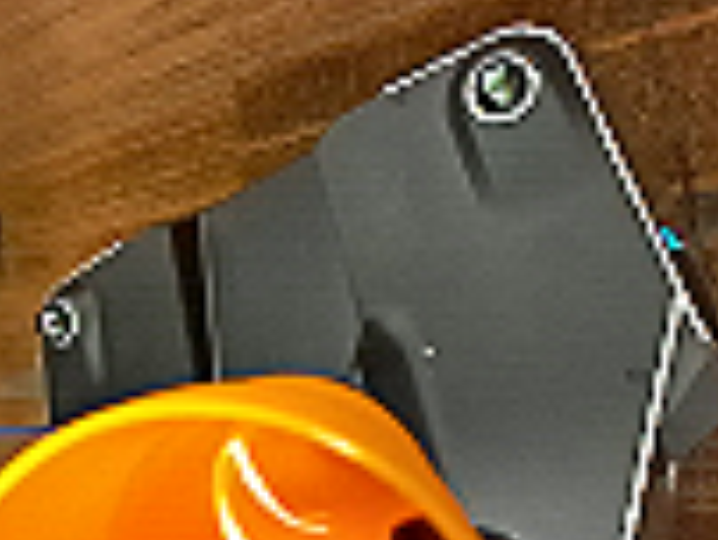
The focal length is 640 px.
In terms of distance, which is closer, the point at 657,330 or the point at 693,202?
the point at 657,330

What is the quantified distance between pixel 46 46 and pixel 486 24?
2.771ft

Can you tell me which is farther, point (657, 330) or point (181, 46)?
point (181, 46)

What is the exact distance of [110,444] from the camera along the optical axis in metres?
0.12

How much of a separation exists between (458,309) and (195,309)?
11.33 inches

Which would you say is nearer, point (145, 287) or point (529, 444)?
point (529, 444)

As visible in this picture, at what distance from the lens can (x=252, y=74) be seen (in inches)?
37.45

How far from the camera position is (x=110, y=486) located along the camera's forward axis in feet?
0.44

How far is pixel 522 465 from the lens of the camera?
1.489ft

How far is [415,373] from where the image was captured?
0.50m

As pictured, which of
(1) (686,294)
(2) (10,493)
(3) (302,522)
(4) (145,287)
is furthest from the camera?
(4) (145,287)

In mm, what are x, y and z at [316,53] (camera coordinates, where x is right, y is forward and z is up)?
(-60, 900, 306)

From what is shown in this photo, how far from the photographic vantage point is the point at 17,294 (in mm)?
1172

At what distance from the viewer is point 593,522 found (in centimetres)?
42.7

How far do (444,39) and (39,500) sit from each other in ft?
2.57

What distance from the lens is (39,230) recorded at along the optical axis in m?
1.16

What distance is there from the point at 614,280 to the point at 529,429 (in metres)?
0.12

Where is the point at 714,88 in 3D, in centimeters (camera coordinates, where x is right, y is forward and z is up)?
(36.7, 66.9, 18.8)

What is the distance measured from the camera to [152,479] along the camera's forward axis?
0.14 m

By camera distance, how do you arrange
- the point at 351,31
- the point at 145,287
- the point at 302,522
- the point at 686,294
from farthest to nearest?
1. the point at 351,31
2. the point at 145,287
3. the point at 686,294
4. the point at 302,522

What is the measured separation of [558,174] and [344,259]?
18.8 centimetres

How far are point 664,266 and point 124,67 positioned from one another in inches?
37.54

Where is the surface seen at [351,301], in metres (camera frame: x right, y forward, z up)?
(-0.006, 0.552, -0.027)
